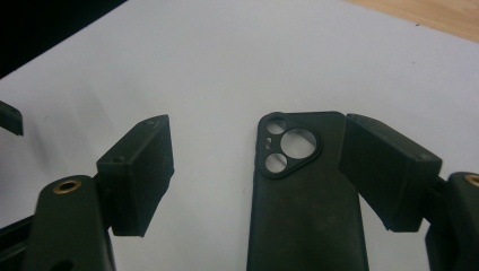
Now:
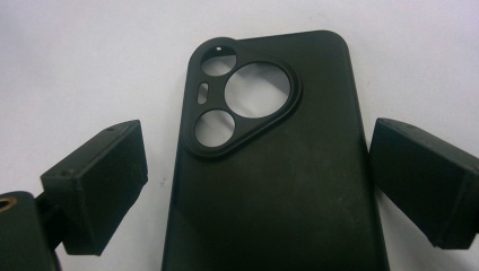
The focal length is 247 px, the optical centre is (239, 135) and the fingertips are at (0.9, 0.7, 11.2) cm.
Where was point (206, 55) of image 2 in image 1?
[269, 121]
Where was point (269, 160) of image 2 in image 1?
[305, 181]
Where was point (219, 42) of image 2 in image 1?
[276, 114]
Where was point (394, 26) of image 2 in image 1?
[376, 109]
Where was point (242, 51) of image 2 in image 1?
[289, 120]
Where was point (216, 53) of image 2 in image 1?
[274, 121]
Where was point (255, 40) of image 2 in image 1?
[297, 114]
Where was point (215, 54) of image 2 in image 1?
[274, 121]
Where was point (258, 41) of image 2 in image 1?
[298, 115]
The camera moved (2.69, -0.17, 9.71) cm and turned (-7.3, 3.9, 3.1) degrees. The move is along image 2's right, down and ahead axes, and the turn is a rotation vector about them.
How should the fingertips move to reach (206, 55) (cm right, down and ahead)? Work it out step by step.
In image 1: (269, 121)
Lens distortion: small
With the camera's turn undone = (269, 121) rotated by (7.3, -3.9, -3.1) degrees = (251, 88)
Shift in x = 251 - 206 = 45 px
Pixels from centre = 251 - 239 = 12 px
Depth = (focal length · move right - pixels from centre · move ahead) / shift = (247 · 2.69 - 12 · 9.71) / 45 = (664.43 - 116.52) / 45 = 547.91 / 45 = 12.2 cm
Right of the camera = (x - centre x) · depth / focal length = (206 - 239) · 12.2 / 247 = -1.6 cm
Down from the camera = (y - centre y) · depth / focal length = (55 - 135) · 12.2 / 247 = -4.0 cm
From the fingertips = (right, down, depth) - fingertips = (-1.6, -4.0, 12.2) - (0.9, 0.7, 11.2) = (-2.5, -4.7, 1.0) cm
Would closing now pinch that exact spot? no
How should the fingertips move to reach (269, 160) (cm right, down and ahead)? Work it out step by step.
In image 1: (305, 181)
Lens distortion: small
With the camera's turn undone = (305, 181) rotated by (7.3, -3.9, -3.1) degrees = (288, 146)
Shift in x = 288 - 269 = 19 px
Pixels from centre = 288 - 239 = 49 px
Depth = (focal length · move right - pixels from centre · move ahead) / shift = (247 · 2.69 - 49 · 9.71) / 19 = (664.43 - 475.79) / 19 = 188.64 / 19 = 9.9 cm
Right of the camera = (x - centre x) · depth / focal length = (269 - 239) · 9.9 / 247 = 1.2 cm
Down from the camera = (y - centre y) · depth / focal length = (160 - 135) · 9.9 / 247 = 1.0 cm
From the fingertips = (right, down, depth) - fingertips = (1.2, 1.0, 9.9) - (0.9, 0.7, 11.2) = (0.3, 0.3, -1.3) cm
Would closing now pinch that exact spot? yes
